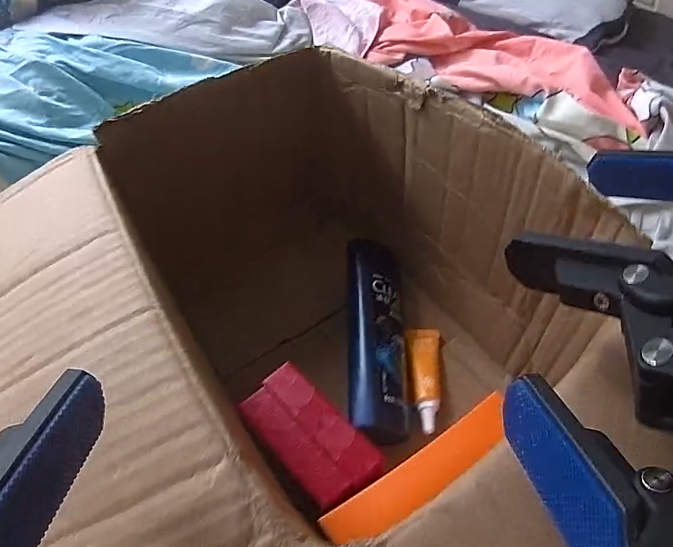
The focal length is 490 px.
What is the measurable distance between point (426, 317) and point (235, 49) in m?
0.414

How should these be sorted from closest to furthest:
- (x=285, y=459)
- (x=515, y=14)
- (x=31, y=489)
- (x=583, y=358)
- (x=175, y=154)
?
(x=31, y=489)
(x=583, y=358)
(x=285, y=459)
(x=175, y=154)
(x=515, y=14)

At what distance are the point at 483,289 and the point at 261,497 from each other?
216 millimetres

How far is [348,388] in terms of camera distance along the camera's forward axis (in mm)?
274

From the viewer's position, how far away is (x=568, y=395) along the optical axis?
0.429ft

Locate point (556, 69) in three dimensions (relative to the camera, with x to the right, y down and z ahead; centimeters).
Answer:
(26.3, -23.4, 49.7)

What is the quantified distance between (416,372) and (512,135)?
153 mm

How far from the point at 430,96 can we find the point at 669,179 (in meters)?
0.139

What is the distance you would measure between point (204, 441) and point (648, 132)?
0.476 metres

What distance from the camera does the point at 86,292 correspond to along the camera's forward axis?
16.9cm

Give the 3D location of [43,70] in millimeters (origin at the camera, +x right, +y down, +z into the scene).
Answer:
(-333, -229, 449)

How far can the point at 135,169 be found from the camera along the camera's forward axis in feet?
0.885

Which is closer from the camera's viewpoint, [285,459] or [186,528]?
[186,528]

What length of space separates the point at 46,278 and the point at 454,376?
0.241 meters

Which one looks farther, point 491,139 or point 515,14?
point 515,14

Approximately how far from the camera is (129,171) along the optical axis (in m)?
0.268

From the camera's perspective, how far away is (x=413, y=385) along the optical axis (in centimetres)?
29.0

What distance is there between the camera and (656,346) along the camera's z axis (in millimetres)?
83

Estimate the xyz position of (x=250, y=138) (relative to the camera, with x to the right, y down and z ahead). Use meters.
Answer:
(-0.056, -0.089, 0.309)

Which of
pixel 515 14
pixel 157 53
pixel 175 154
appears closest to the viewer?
pixel 175 154

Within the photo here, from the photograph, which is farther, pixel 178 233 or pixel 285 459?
pixel 178 233

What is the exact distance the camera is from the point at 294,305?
0.346 metres

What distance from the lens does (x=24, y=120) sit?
42.4 centimetres
